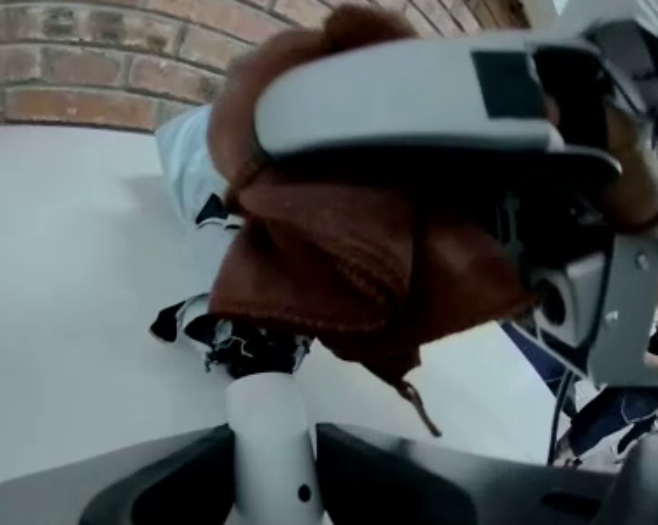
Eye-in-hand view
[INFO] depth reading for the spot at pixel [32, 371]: 0.077m
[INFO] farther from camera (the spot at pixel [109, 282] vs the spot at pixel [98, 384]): The spot at pixel [109, 282]
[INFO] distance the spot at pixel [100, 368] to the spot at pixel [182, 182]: 0.157m
